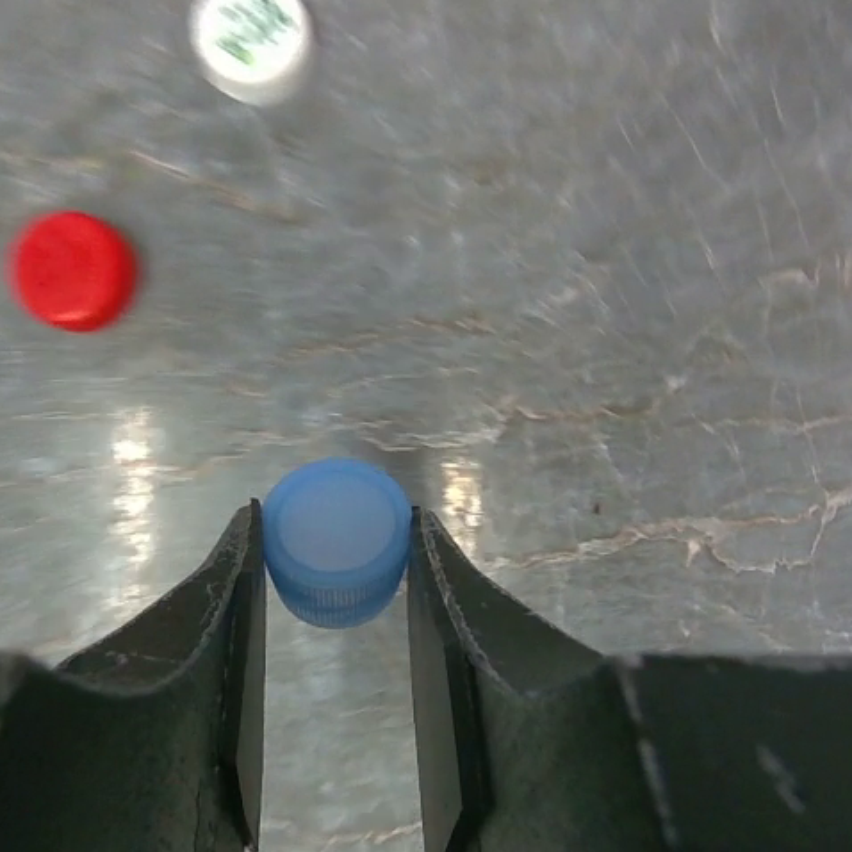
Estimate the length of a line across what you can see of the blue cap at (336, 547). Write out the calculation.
Real span ≈ 3.5 cm
Edges: (336, 458), (336, 628)
Span in the image = 628 − 458 = 170 px
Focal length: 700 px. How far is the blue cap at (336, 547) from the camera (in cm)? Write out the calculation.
Depth = focal length × real span / span in the image = 700 × 3.5 / 170 = 14.4 cm
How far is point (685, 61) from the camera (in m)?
0.190
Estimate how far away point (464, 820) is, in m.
0.067
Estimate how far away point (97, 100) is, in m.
0.194
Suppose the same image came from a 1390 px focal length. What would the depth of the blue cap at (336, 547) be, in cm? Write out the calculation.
Depth = focal length × real span / span in the image = 1390 × 3.5 / 170 = 28.6 cm
